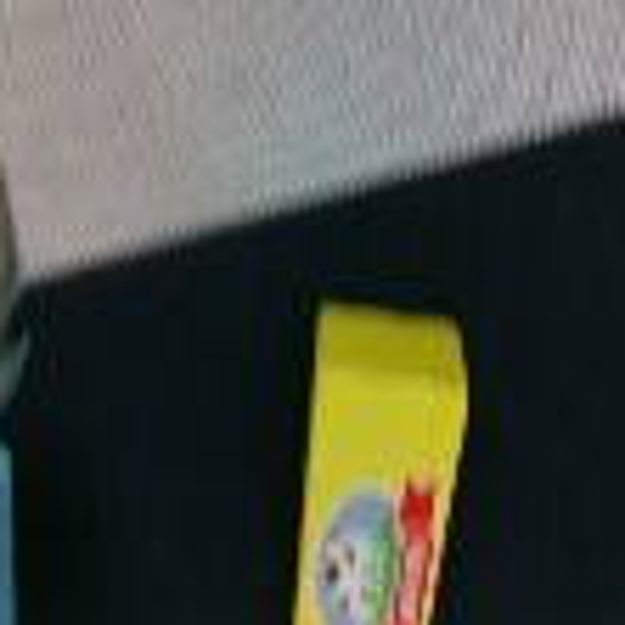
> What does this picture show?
A blurry view of a yellow item with a printed label on a black surface, with a light woven-looking surface beyond it and parts of other objects at the left edge.
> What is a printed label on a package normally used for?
Showing what the product is
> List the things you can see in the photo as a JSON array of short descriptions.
["yellow item with a printed label", "black surface", "light grey woven-looking surface", "partly visible greenish-grey object at the left edge", "partly visible blue object at the left edge"]
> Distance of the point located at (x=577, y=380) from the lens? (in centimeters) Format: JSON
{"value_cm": 17.5}
